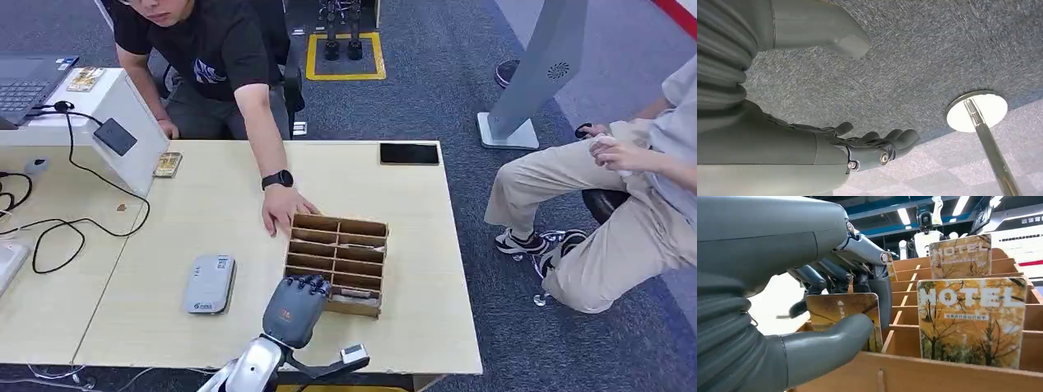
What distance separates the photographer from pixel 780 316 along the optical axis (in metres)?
0.638
